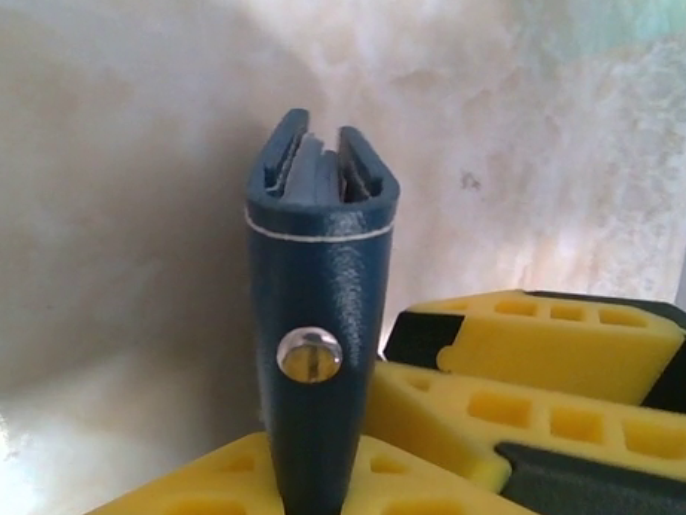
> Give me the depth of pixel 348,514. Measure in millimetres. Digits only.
67
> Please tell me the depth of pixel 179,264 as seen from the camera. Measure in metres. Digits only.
0.119
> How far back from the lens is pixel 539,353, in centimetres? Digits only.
13.8
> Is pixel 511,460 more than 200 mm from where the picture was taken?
no
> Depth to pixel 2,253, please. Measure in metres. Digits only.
0.091
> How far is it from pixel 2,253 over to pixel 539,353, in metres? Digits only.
0.113
